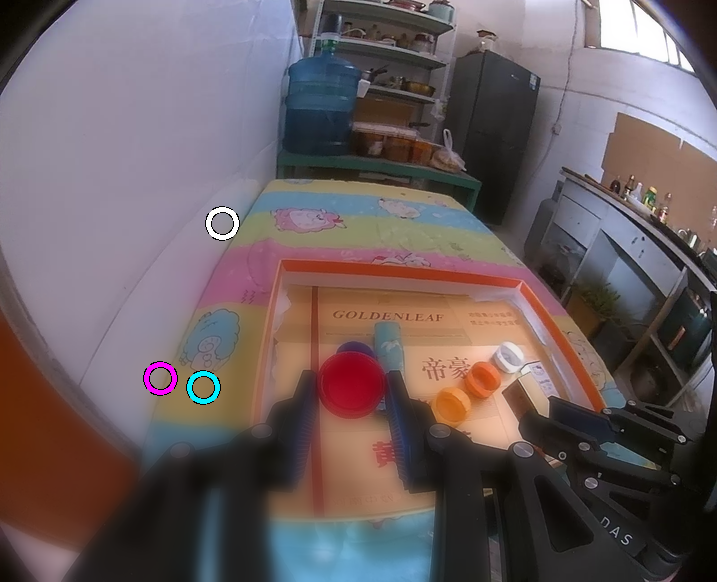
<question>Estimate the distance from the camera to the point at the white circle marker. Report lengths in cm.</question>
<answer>33.4 cm</answer>
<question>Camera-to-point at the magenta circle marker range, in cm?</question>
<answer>17.4 cm</answer>
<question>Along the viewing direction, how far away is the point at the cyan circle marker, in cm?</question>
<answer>18.2 cm</answer>
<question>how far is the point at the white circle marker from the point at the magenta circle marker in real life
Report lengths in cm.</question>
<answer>23.6 cm</answer>
